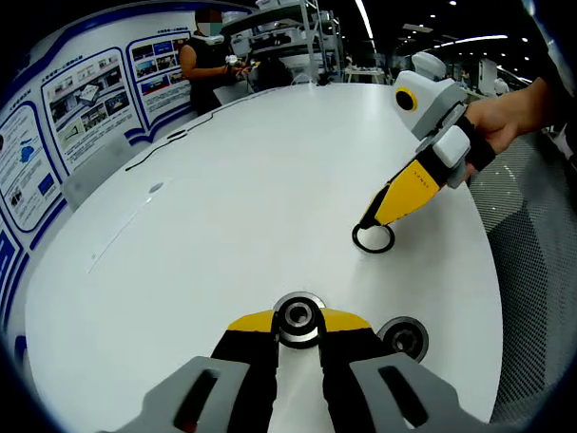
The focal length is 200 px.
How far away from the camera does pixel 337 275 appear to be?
0.569 ft

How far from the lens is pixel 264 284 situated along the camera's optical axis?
0.18m

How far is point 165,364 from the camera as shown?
12.2 cm

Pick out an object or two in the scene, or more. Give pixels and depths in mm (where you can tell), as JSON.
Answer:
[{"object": "ring", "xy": [374, 237]}, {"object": "person", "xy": [208, 56], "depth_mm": 1018}]

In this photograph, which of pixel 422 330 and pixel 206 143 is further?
pixel 206 143

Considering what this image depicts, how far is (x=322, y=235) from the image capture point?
0.21 m

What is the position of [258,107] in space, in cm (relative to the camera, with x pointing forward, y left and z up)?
(82.5, 14.3, 50.1)

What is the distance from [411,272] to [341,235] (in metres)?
0.08

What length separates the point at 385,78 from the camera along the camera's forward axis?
4043 millimetres

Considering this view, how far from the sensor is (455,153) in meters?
0.10

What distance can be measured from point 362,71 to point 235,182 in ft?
17.41

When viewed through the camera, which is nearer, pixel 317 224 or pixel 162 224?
pixel 317 224

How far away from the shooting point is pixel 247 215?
0.26 metres

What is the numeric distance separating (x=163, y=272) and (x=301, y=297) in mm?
175

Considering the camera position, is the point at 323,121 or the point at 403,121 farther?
the point at 323,121

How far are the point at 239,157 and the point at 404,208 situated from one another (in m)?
0.36

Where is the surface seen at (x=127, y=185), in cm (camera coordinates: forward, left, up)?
(46.6, 49.2, 9.5)

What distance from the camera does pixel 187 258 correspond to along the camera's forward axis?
0.22 metres
